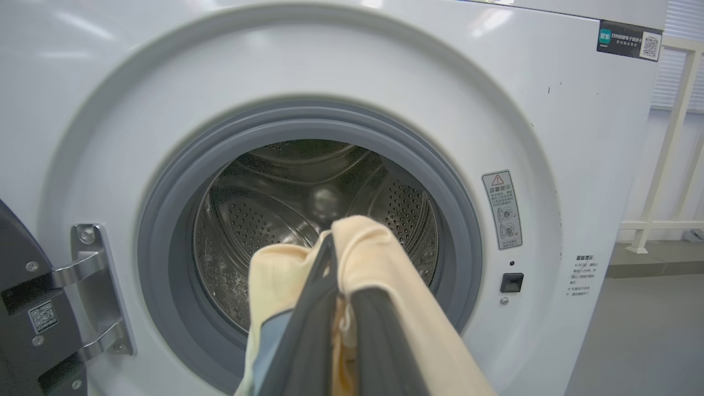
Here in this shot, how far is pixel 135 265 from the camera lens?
9.39 inches

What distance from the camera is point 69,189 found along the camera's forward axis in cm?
21.3

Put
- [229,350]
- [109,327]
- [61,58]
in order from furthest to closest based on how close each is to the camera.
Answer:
1. [229,350]
2. [109,327]
3. [61,58]

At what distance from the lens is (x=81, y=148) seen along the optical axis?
207 mm

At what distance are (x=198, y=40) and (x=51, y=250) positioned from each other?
0.217 meters

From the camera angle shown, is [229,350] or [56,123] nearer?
[56,123]

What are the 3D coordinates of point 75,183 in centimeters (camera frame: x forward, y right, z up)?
(21.3, -22.7, 0.7)

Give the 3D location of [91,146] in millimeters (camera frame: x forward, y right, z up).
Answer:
(209, -209, 37)

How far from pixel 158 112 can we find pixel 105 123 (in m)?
0.044

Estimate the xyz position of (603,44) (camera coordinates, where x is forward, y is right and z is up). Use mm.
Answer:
(210, 207, 121)

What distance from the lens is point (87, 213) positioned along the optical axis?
0.728 feet

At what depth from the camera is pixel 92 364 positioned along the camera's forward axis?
0.249 meters

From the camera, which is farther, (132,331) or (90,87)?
(132,331)

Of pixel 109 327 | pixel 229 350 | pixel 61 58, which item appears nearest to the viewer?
pixel 61 58

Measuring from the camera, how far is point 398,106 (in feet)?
0.743

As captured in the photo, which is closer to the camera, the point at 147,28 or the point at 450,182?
the point at 147,28

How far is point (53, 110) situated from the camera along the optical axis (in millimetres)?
193

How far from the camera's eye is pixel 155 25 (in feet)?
0.612

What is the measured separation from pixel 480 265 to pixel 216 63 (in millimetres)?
301

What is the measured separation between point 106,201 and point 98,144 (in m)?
0.047

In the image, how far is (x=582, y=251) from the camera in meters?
0.262

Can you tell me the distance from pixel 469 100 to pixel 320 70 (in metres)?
0.128

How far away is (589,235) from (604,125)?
106 millimetres
